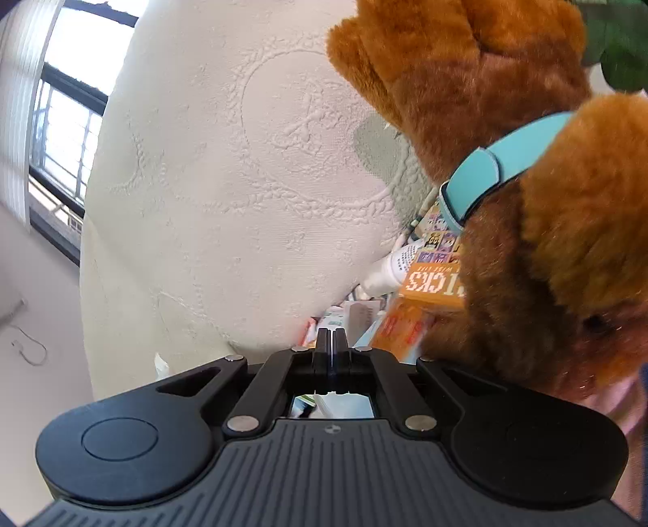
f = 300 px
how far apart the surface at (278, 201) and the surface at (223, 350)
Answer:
29.8cm
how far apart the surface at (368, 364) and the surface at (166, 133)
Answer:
35.6cm
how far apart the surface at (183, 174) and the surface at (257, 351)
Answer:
28.4cm
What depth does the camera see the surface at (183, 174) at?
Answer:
32.5cm
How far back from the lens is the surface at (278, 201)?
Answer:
30.6cm
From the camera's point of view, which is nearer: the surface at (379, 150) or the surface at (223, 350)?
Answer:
the surface at (379, 150)
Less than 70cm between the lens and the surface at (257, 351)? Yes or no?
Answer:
yes
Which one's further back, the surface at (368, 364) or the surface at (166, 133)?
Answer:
the surface at (166, 133)
